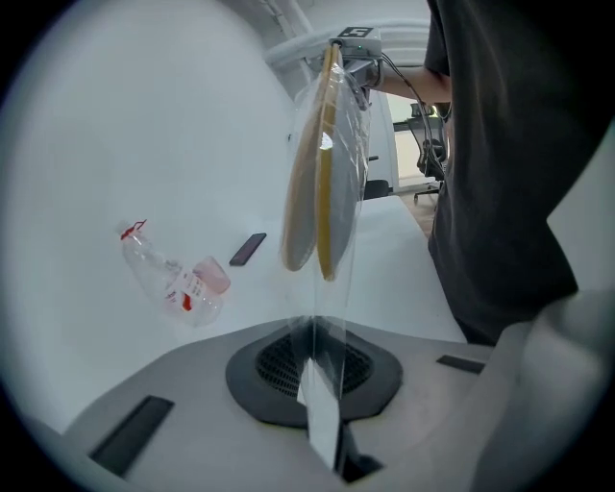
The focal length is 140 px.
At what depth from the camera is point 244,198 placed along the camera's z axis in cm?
58.7

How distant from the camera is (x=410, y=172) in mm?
1943

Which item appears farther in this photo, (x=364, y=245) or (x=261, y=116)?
(x=261, y=116)

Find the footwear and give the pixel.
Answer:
(315,163)

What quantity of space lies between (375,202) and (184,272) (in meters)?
0.611

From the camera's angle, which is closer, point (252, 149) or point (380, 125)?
point (252, 149)

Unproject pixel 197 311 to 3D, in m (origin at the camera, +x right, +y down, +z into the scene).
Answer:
(-0.271, 0.162, 0.285)

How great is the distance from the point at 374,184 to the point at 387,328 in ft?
4.768

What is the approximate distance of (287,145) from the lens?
110.0 centimetres

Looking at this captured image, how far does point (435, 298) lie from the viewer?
19.6 centimetres

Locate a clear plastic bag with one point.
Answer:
(332, 318)

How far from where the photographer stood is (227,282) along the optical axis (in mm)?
402

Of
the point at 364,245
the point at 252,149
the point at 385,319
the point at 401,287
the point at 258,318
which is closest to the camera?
the point at 385,319

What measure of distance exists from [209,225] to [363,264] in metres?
0.471

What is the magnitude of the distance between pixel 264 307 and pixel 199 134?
0.613 meters

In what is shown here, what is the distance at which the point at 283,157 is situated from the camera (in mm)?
1006

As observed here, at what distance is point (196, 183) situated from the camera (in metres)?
0.373

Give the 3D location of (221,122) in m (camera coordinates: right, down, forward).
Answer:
(-0.372, -0.528, 0.450)

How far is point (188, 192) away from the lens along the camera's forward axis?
13.74 inches
